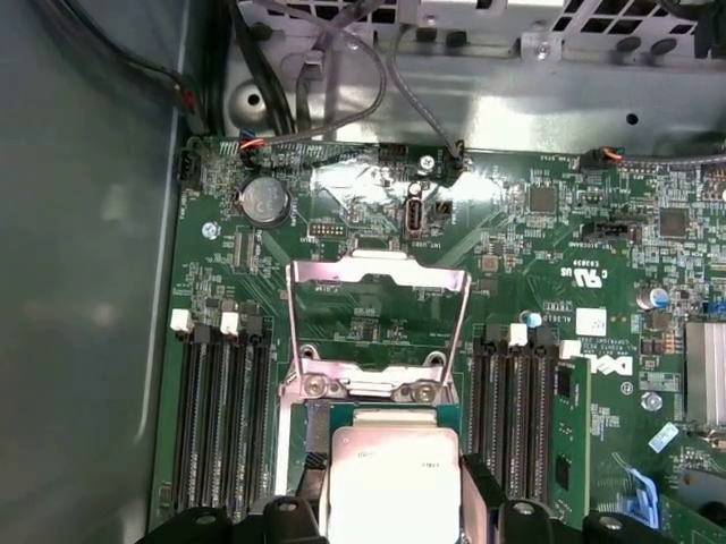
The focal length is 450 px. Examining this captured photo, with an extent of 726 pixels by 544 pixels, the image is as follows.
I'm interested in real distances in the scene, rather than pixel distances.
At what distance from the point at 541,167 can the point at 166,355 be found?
185mm

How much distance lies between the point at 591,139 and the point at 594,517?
0.578 ft

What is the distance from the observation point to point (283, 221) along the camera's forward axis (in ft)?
0.654

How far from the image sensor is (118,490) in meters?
0.170

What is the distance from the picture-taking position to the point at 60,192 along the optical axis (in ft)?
0.426

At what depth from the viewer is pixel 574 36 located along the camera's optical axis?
21.4 cm

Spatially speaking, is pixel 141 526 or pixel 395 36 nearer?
pixel 141 526

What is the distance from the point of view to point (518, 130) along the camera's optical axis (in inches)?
8.49

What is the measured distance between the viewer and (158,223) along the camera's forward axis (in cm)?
18.9

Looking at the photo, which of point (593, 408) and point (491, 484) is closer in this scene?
point (491, 484)

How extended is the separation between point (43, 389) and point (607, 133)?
0.818ft

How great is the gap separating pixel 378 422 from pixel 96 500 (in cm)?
10.4

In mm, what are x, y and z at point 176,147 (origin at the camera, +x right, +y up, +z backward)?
(-83, 58, -199)

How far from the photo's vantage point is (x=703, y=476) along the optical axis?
156 mm

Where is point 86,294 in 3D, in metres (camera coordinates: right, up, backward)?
(-0.090, -0.005, -0.145)

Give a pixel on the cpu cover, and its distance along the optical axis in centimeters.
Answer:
(380, 266), 14.5 centimeters

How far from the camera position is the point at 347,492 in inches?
5.32

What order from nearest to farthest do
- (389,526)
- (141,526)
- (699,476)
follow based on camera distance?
(389,526) → (699,476) → (141,526)
